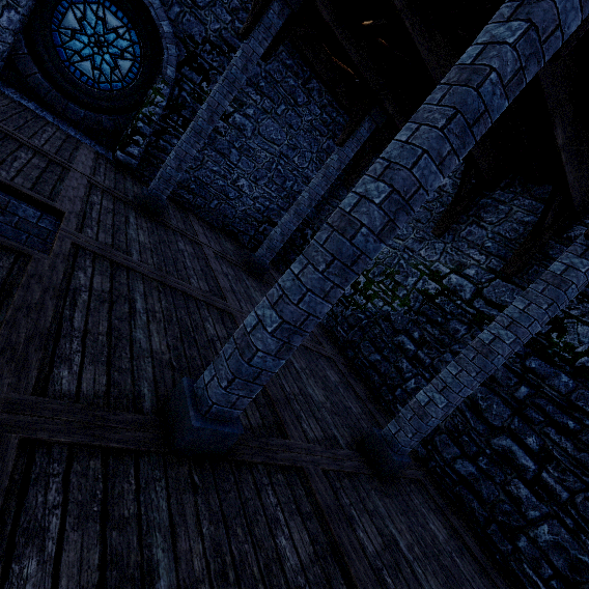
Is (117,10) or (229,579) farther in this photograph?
(117,10)

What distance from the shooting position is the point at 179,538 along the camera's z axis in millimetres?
2229

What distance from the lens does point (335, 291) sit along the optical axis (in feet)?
8.47

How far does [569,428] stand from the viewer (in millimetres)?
5311

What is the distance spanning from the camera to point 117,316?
369cm

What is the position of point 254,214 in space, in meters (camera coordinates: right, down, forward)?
(-1.42, -2.83, 11.59)

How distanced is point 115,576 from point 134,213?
21.2ft

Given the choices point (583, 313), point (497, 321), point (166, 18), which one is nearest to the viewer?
point (497, 321)

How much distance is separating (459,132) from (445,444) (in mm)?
5780

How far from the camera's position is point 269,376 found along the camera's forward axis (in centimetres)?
280

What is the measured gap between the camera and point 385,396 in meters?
7.55

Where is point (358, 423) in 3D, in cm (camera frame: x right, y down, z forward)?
(111, 225, 585)

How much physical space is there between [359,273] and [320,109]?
32.4 ft

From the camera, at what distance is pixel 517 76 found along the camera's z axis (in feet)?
7.17

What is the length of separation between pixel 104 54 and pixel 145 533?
11037 millimetres

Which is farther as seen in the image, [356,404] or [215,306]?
[356,404]

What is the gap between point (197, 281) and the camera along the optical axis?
616cm

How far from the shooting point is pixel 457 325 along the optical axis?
7423mm

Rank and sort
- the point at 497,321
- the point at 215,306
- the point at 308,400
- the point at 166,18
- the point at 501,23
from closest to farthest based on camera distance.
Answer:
1. the point at 501,23
2. the point at 497,321
3. the point at 308,400
4. the point at 215,306
5. the point at 166,18

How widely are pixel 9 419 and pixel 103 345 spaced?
1.16m

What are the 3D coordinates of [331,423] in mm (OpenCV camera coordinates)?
(559, 1984, 5145)

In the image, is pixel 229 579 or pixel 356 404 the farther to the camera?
pixel 356 404

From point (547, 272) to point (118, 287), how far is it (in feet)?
18.2
